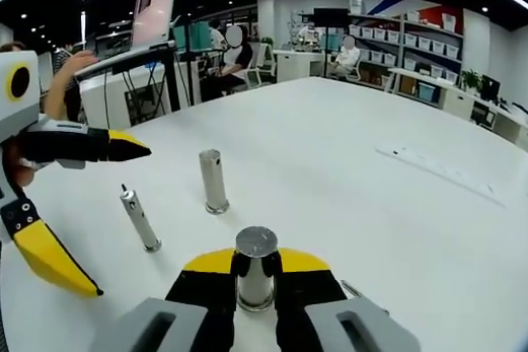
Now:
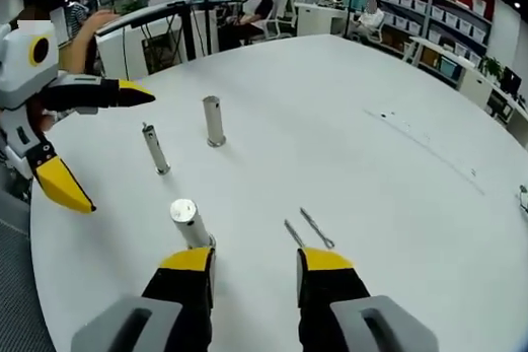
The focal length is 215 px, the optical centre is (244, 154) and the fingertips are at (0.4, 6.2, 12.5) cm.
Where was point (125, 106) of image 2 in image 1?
[116, 160]
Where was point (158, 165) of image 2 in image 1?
[145, 241]
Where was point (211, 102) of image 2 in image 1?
[210, 158]
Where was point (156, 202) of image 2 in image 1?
[148, 284]
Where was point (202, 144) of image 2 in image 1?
[199, 211]
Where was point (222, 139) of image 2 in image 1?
[225, 204]
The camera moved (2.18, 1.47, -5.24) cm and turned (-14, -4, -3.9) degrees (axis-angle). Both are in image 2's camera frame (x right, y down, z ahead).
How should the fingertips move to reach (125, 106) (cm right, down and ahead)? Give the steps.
In image 1: (116, 160)
Lens distortion: too large to triangulate
Depth ≈ 21.2 cm
Right of the camera ≈ -13.5 cm
Down from the camera ≈ -5.5 cm
Offset = (right, down, depth) - fingertips = (-13.5, -5.5, 21.2) - (0.4, 6.2, 12.5) = (-13.9, -11.7, 8.7) cm
If I closed now, would that point be between the fingertips? no
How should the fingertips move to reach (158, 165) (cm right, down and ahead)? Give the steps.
In image 1: (145, 241)
Lens distortion: too large to triangulate
Depth ≈ 23.9 cm
Right of the camera ≈ -10.2 cm
Down from the camera ≈ 1.3 cm
Offset = (right, down, depth) - fingertips = (-10.2, 1.3, 23.9) - (0.4, 6.2, 12.5) = (-10.6, -4.9, 11.4) cm
If I closed now, would that point be between the fingertips? no
